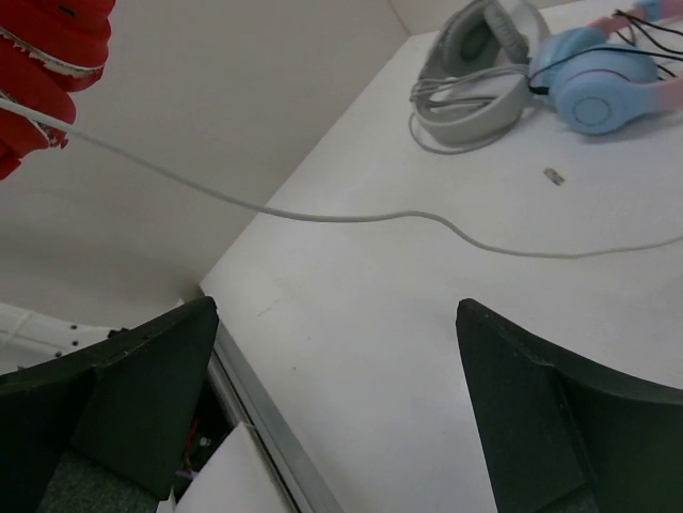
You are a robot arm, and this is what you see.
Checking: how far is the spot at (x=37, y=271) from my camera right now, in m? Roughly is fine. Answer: That's 0.69 meters.
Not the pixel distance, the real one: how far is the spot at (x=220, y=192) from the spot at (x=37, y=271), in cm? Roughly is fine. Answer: 32 centimeters
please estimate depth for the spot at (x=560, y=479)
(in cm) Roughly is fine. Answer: Close to 8 centimeters.
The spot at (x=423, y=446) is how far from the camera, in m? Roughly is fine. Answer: About 0.35 meters from the camera.
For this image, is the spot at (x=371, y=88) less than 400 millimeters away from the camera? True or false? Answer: false
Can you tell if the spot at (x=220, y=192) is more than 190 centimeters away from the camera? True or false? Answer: false
